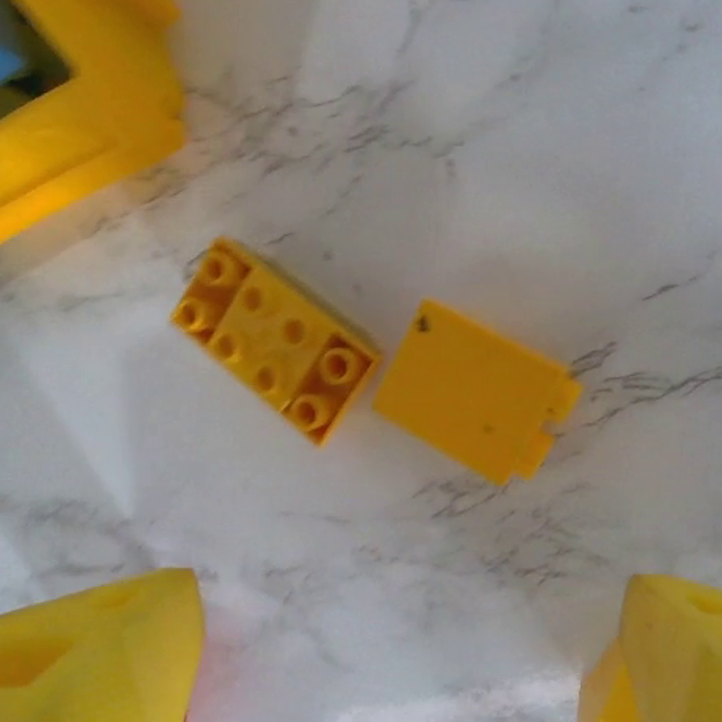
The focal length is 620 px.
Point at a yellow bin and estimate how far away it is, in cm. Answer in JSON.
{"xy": [110, 123], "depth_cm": 17.4}
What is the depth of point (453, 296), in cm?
18.0
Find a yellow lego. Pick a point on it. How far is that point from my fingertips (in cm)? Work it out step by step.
Where the fingertips would meet: at (412, 604), depth: about 9.3 cm
Yellow lego: at (463, 387), depth: about 14.7 cm
Forward = object depth - fingertip depth = 14.7 - 9.3 = 5.4 cm
Right of the fingertips: about 1.2 cm
Down from the fingertips: about -3.1 cm
Distance = sqrt(forward^2 + right^2 + down^2) = sqrt(5.4^2 + 1.2^2 + (-3.1)^2) = 6.3 cm
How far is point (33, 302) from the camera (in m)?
0.232
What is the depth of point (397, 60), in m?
0.184
